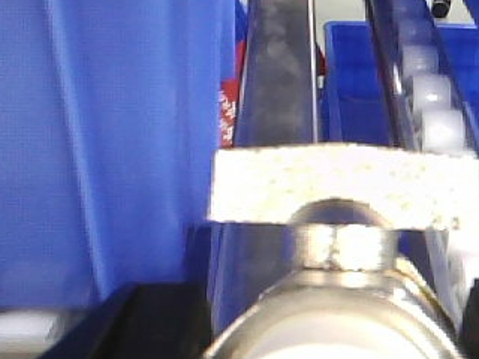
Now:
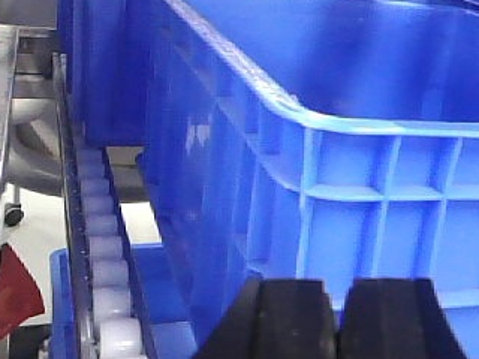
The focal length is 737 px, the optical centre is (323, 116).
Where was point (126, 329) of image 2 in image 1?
[437, 84]
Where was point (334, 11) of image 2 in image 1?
out of view
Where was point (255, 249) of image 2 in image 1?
out of view
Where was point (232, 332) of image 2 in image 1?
on the gripper
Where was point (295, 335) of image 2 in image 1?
on the gripper
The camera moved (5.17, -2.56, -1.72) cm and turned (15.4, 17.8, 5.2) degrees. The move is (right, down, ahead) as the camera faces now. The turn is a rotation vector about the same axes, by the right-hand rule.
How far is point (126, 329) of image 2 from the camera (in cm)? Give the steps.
Same point in image 1: (437, 84)
Lens distortion: small
Corrected for the turn = (437, 84) rotated by (-15.4, -17.8, -5.2) degrees = (211, 287)
Disparity in x = 211 - 126 = 85 px
Pixels from centre = 211 - 323 = -112 px
Depth = (focal length * move right - pixels from centre * move ahead) / disparity = (737 * 5.17 - (-112) * (-1.72)) / 85 = (3810.29 - 192.64) / 85 = 3617.65 / 85 = 42.6 cm
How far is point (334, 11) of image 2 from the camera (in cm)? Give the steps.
Same point in image 1: out of view, so can't triangulate
Depth ~ 70.8 cm
